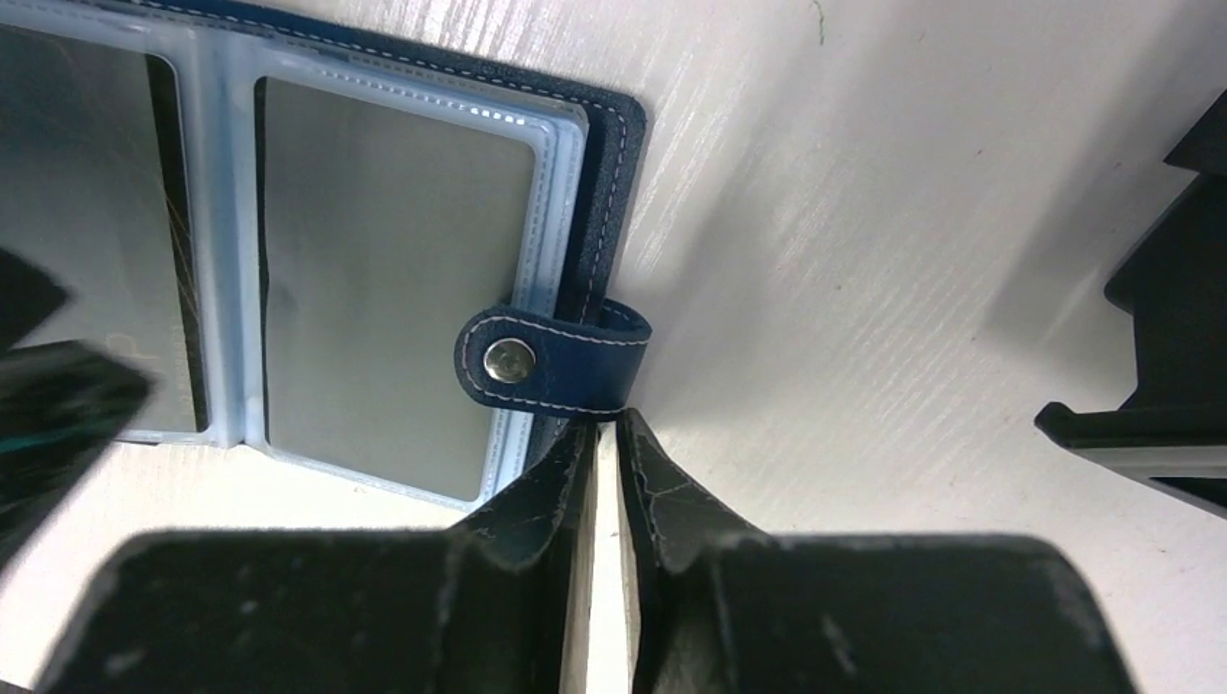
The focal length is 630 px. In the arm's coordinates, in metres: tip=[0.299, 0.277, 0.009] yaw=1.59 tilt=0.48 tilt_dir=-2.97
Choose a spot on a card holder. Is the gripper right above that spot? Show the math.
Card holder: at (317, 198)
Spot straight below the gripper: (603, 418)
Offset right in the image ≈ -0.056 m
Offset up in the image ≈ 0.053 m
Image right, in the arm's axes = (cos(yaw), sin(yaw)) = (cos(1.59), sin(1.59)) = (-0.019, 1.000)
Image up, in the arm's axes = (-sin(yaw), cos(yaw)) = (-1.000, -0.019)
Move = offset right × image right + offset up × image up = -0.056 × (-0.019, 1.000) + 0.053 × (-1.000, -0.019) = (-0.052, -0.057) m
New position = tip + move = (0.299, 0.277) + (-0.052, -0.057) = (0.247, 0.220) m
Length of the move = √((-0.052)² + (-0.057)²) = 0.077 m
Lined up (within 0.02 m)? 0.077 ≥ 0.02, so no
